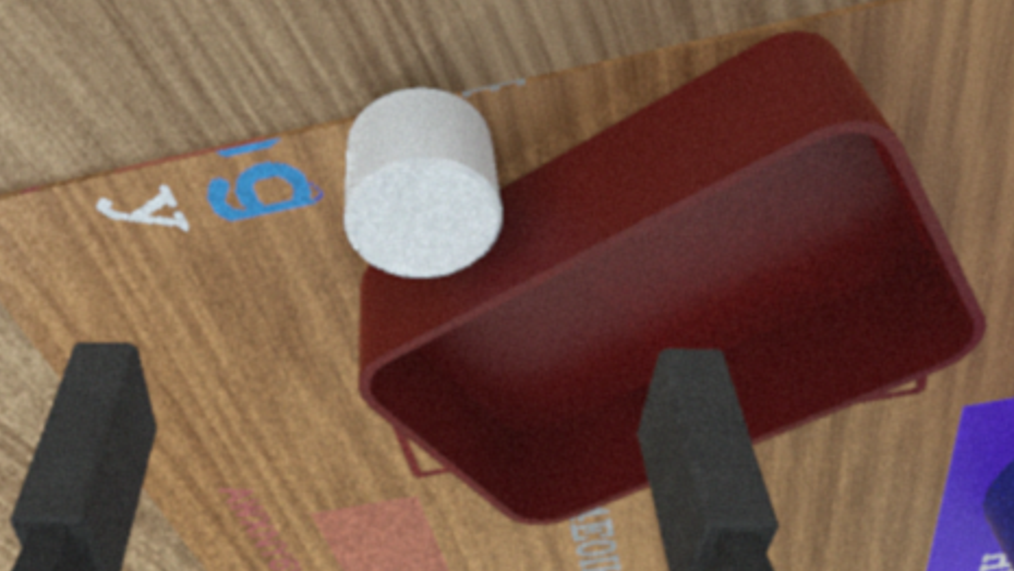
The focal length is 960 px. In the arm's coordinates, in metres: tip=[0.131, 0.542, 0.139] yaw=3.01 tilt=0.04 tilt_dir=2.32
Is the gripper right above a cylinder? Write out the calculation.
Cylinder: pixel (421, 184)
Where the gripper would land: (393, 80)
Gap right in the picture ≈ 0.005 m
Gap up in the picture ≈ -0.004 m
Picture right, in the arm's axes = (cos(yaw), sin(yaw)) = (cos(3.01), sin(3.01)) = (-0.991, 0.131)
Picture up, in the arm's axes = (-sin(yaw), cos(yaw)) = (-0.131, -0.991)
Move = gap right × picture right + gap up × picture up = 0.005 × (-0.991, 0.131) + (-0.004) × (-0.131, -0.991) = (-0.004, 0.005) m
Target = tip + move = (0.131, 0.542) + (-0.004, 0.005) = (0.127, 0.547) m
Length of the move = √((-0.004)² + 0.005²) = 0.006 m
Lined up (within 0.02 m)? 0.006 < 0.02, so yes
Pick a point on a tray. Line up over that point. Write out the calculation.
Tray: pixel (716, 273)
Where the gripper would land: (393, 80)
Gap right in the picture ≈ 0.070 m
Gap up in the picture ≈ -0.045 m
Picture right, in the arm's axes = (cos(yaw), sin(yaw)) = (cos(3.01), sin(3.01)) = (-0.991, 0.131)
Picture up, in the arm's axes = (-sin(yaw), cos(yaw)) = (-0.131, -0.991)
Move = gap right × picture right + gap up × picture up = 0.070 × (-0.991, 0.131) + (-0.045) × (-0.131, -0.991) = (-0.063, 0.054) m
Target = tip + move = (0.131, 0.542) + (-0.063, 0.054) = (0.068, 0.596) m
Length of the move = √((-0.063)² + 0.054²) = 0.083 m
Lined up already (within 0.02 m)? 0.083 ≥ 0.02, so no
